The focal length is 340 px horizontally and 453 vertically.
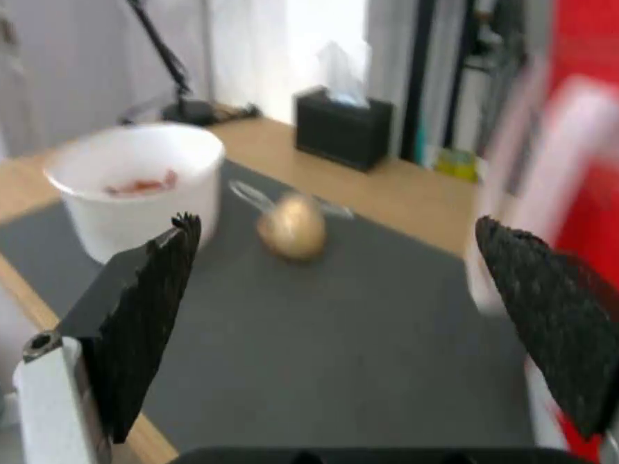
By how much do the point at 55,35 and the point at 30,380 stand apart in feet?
4.248

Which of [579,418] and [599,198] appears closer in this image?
[579,418]

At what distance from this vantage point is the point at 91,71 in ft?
3.706

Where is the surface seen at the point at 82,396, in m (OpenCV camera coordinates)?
(-0.046, 0.025, 0.069)

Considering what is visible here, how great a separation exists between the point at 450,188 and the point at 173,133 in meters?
0.538

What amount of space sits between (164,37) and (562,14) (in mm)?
1166

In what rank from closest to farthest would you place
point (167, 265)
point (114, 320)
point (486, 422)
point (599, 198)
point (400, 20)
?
point (114, 320)
point (167, 265)
point (599, 198)
point (486, 422)
point (400, 20)

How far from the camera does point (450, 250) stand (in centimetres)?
51.8

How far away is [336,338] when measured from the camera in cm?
38.6

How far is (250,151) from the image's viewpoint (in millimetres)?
795

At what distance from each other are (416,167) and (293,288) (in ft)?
1.431

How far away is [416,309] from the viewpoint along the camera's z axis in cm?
42.1

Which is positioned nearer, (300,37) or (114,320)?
(114,320)

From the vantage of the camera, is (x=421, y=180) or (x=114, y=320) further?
(x=421, y=180)

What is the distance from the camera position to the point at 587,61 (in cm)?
15.1

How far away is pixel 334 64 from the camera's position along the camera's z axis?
2.460 ft

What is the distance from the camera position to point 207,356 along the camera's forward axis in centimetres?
36.5

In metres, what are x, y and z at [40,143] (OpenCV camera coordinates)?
(-0.840, -0.209, 1.042)

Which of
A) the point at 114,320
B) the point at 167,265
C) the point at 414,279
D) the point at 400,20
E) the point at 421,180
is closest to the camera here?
the point at 114,320

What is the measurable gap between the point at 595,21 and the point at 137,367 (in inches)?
8.00

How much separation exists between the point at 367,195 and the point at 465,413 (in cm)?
37.6

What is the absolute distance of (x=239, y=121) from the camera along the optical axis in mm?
961

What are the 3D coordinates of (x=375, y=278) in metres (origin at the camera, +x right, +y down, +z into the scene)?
(0.091, 0.048, 0.464)
